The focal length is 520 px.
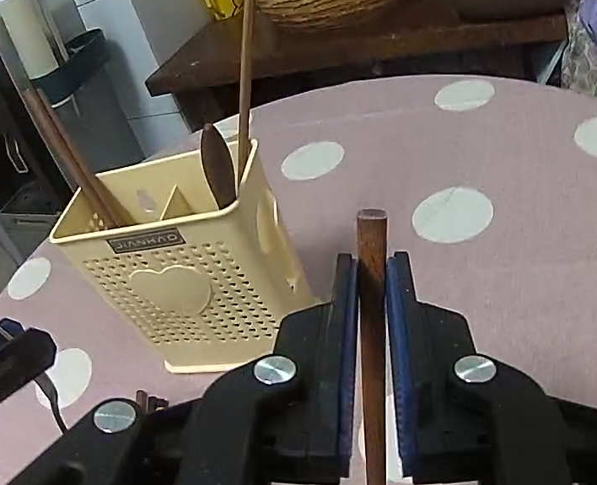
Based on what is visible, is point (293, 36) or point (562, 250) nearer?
point (562, 250)

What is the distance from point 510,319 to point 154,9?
0.970 metres

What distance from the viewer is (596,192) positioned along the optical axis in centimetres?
39.0

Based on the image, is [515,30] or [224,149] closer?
[224,149]

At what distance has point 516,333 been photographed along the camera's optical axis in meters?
0.332

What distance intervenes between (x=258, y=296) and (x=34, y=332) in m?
0.158

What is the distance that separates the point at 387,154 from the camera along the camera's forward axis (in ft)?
1.754

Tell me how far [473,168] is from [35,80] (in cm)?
81.7

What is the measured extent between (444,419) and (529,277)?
320 millimetres

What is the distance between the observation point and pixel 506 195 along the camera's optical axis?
1.410 ft

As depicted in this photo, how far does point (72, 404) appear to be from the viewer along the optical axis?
0.421 m

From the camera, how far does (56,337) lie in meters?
0.494

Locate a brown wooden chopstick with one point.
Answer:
[372,437]

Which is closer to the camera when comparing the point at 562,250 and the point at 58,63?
the point at 562,250

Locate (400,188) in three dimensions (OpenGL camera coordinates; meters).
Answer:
(0.097, 0.051, -0.487)

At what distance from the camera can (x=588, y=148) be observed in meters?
0.429

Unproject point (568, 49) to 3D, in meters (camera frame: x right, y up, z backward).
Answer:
(0.406, 0.281, -0.664)

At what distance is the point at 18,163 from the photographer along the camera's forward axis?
1.007 metres
